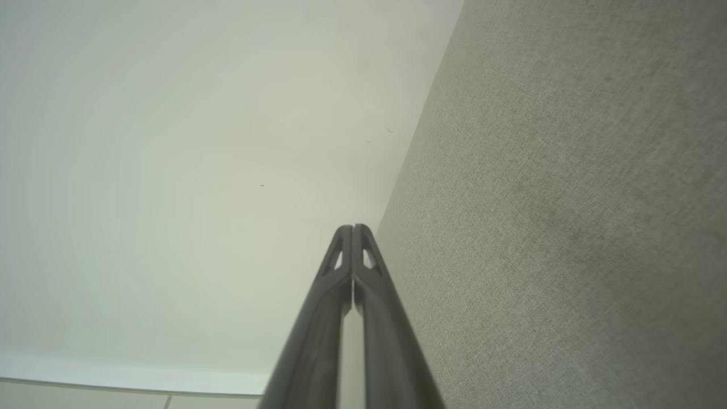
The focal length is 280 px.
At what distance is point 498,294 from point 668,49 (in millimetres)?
167

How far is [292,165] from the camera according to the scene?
577 millimetres

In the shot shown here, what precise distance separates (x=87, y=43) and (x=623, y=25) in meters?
0.676

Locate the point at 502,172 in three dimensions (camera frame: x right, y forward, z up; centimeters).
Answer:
(11.2, 22.5, 4.3)

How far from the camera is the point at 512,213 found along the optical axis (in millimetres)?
208

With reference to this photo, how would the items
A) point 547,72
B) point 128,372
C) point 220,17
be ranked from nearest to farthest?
1. point 547,72
2. point 220,17
3. point 128,372

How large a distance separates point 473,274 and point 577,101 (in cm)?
14.5

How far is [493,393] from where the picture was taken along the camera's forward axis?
0.197 meters

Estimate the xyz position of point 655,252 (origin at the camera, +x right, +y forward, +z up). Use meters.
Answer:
(0.131, 0.119, -0.012)

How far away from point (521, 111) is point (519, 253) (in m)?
0.112

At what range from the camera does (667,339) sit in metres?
0.111

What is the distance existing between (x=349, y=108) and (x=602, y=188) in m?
0.466

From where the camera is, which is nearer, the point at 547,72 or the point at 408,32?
the point at 547,72

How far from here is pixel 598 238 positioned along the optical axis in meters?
0.144

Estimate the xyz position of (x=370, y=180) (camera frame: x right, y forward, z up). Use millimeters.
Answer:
(12, 612, 99)

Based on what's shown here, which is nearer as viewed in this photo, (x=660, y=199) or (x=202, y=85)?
(x=660, y=199)

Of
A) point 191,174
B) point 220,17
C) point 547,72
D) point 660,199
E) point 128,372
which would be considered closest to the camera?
point 660,199

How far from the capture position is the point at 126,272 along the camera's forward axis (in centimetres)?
64.9

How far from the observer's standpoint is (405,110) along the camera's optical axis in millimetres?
538

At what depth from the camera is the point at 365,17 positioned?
457 millimetres

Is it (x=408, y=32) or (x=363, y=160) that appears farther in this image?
(x=363, y=160)

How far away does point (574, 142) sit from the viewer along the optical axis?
0.167 meters

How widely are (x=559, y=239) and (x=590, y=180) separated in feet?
0.123
